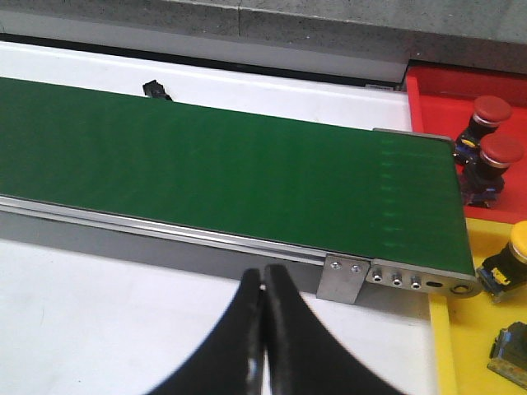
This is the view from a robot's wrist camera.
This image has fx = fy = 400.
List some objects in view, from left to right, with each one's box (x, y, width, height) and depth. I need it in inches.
- green conveyor belt: [0, 78, 473, 196], 13.5 in
- black plastic part: [142, 80, 30, 21], 21.0 in
- red tray: [406, 66, 121, 157], 21.4 in
- yellow tray: [430, 219, 97, 176], 13.2 in
- black plastic part: [455, 116, 42, 49], 17.7 in
- red and black cylinder: [455, 95, 56, 70], 16.2 in
- red and black cylinder: [459, 133, 65, 74], 15.7 in
- black plastic part: [463, 158, 43, 35], 15.7 in
- black plastic part: [482, 244, 45, 47], 12.8 in
- yellow and black cylinder: [483, 221, 44, 70], 12.9 in
- black plastic part: [487, 322, 40, 67], 11.7 in

